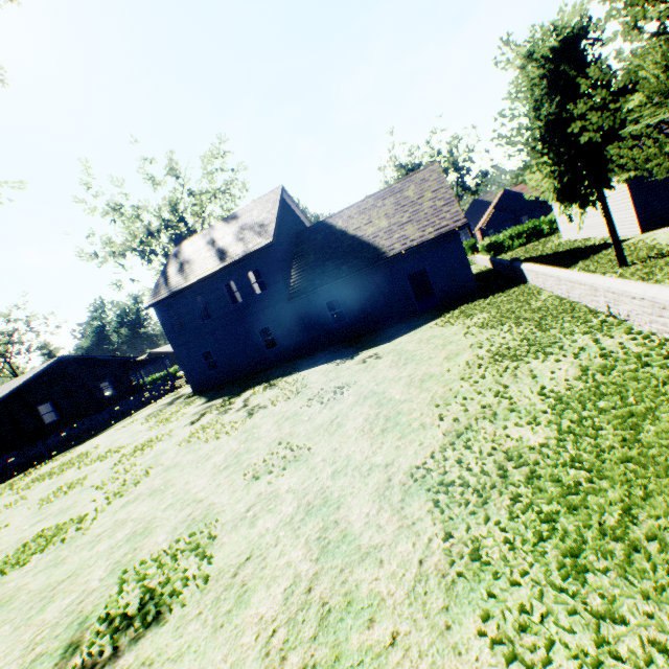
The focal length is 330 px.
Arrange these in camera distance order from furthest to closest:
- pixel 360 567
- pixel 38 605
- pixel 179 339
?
1. pixel 179 339
2. pixel 38 605
3. pixel 360 567

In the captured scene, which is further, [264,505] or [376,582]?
[264,505]

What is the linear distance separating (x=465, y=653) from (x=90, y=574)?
6246 millimetres

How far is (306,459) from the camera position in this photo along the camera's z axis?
6551 mm

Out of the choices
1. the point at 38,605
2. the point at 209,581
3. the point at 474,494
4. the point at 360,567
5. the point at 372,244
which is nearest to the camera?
the point at 360,567

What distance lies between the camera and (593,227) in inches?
737

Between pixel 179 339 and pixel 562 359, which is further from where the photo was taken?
pixel 179 339

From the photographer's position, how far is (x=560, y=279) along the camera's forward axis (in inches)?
382

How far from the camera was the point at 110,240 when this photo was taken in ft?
118

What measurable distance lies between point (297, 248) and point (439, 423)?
63.9 feet

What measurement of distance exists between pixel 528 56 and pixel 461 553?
13.8m

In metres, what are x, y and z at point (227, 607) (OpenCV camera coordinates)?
(-1.20, 3.06, 3.75)

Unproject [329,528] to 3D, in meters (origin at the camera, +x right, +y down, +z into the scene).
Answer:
(-0.06, 2.52, 4.34)

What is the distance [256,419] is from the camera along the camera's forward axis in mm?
10789

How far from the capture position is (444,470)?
4453 mm

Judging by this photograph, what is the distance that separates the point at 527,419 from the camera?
16.0 ft

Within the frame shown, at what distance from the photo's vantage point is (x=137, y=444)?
14633 millimetres

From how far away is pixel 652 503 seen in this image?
2871 mm

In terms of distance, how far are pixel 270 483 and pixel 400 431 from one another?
2597mm

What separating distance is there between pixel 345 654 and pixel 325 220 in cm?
2339

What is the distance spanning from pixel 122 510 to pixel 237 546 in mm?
4859

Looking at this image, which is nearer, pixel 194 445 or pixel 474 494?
pixel 474 494

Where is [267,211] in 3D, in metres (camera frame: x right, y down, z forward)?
(-4.53, -8.26, 22.48)
